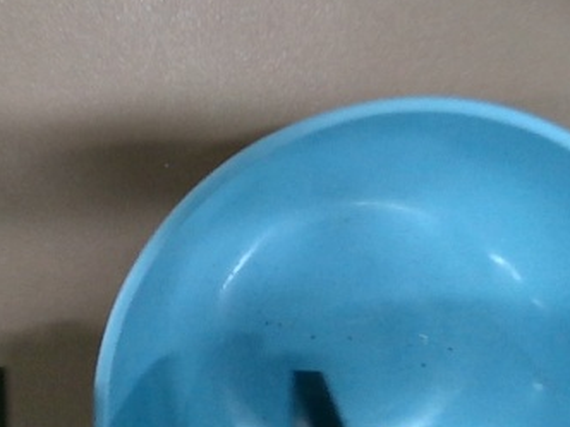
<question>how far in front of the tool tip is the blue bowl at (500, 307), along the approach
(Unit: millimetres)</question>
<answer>11 mm in the pointing direction.</answer>
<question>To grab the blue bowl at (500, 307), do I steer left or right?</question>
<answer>That's right.</answer>
